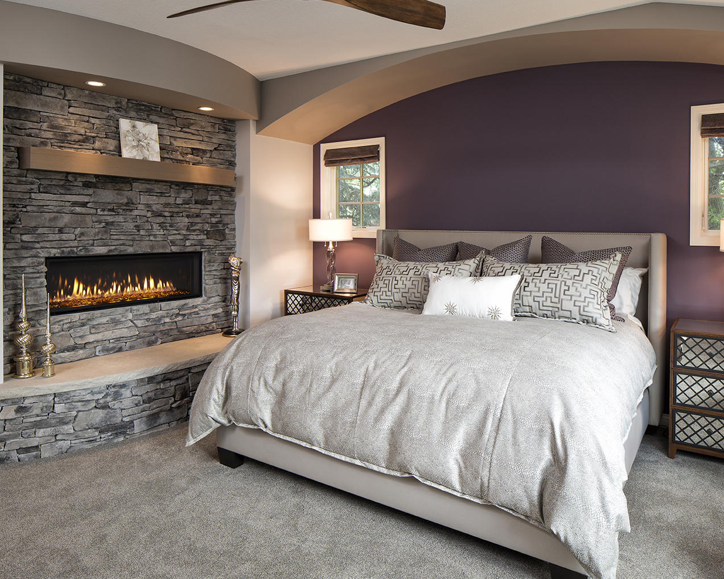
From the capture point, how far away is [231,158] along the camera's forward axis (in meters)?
4.73

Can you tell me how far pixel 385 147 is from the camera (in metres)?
4.85

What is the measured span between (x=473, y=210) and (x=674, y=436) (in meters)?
2.20

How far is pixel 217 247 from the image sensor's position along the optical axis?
4691 millimetres

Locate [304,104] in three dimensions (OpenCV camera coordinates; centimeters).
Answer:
(-47, -151, 437)

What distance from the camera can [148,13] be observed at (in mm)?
3243

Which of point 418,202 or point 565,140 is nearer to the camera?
point 565,140

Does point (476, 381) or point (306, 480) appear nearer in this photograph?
point (476, 381)

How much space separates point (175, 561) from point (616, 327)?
2466mm

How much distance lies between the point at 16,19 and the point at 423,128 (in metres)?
2.94

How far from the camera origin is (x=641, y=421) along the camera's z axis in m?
2.92

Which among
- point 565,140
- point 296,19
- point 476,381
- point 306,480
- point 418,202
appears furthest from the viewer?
point 418,202

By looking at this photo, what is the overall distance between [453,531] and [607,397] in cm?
87

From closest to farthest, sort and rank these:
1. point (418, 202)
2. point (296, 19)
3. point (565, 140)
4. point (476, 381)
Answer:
point (476, 381), point (296, 19), point (565, 140), point (418, 202)

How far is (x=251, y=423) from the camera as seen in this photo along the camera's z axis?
2.66 m

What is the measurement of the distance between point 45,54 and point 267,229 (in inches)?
84.8

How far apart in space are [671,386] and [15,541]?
10.8 feet

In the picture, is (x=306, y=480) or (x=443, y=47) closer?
(x=306, y=480)

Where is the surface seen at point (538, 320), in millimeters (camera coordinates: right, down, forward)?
(987, 174, 2962)

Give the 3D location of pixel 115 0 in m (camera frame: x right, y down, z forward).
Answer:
(-1.40, -1.64, 3.06)

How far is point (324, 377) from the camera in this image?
245 centimetres

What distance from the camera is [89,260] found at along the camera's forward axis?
12.7ft

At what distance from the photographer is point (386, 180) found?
4887 mm
